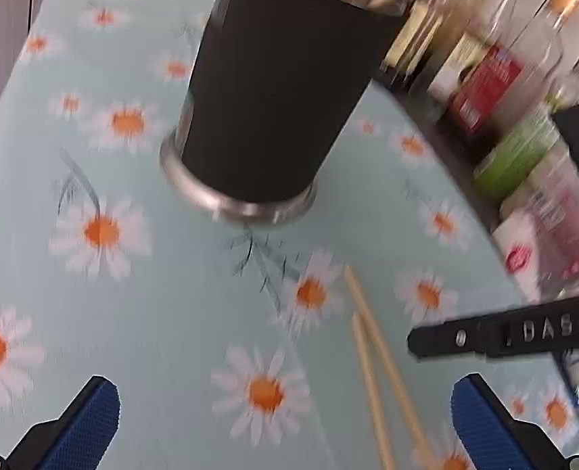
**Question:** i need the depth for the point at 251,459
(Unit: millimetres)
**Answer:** 184 millimetres

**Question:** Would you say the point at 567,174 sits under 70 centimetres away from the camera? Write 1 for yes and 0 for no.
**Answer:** 1

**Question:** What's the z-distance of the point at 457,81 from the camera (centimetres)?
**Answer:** 46.9 centimetres

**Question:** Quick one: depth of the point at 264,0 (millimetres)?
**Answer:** 181 millimetres

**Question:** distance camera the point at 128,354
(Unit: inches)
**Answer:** 7.7 inches

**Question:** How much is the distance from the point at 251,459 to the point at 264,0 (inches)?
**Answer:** 8.9 inches

